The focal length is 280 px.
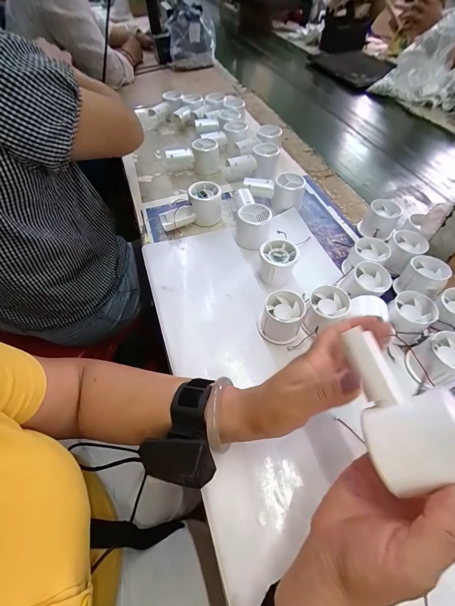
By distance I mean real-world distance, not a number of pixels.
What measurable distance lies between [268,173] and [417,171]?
1.028 m

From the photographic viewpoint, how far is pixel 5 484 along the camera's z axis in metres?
0.185

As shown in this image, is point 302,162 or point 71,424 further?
point 302,162

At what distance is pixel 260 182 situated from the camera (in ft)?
1.747

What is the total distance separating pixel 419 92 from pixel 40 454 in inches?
47.95

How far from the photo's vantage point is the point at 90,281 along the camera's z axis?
576mm

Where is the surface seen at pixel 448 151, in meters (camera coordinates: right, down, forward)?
(0.871, -0.599, 1.110)

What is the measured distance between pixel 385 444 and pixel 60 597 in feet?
0.791

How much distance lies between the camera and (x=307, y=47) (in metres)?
1.234

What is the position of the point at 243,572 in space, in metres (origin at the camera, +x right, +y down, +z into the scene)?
(0.014, 0.243, 0.253)

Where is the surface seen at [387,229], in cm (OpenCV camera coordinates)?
(27.1, -12.4, 47.5)

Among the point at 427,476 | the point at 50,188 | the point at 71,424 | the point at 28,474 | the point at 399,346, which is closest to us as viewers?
the point at 427,476

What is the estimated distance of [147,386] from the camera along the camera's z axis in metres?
0.304

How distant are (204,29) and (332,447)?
1.353 metres

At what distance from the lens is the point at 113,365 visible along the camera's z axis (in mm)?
327

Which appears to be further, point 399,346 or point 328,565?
point 399,346

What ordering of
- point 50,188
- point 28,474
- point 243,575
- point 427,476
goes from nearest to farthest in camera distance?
point 427,476
point 28,474
point 243,575
point 50,188

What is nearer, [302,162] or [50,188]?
[50,188]

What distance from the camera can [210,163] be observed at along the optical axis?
0.614 metres

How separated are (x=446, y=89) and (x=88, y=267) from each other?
1.123 meters

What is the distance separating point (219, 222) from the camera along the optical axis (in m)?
0.524

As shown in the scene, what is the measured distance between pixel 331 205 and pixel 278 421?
477 mm

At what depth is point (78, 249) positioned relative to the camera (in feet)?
1.776
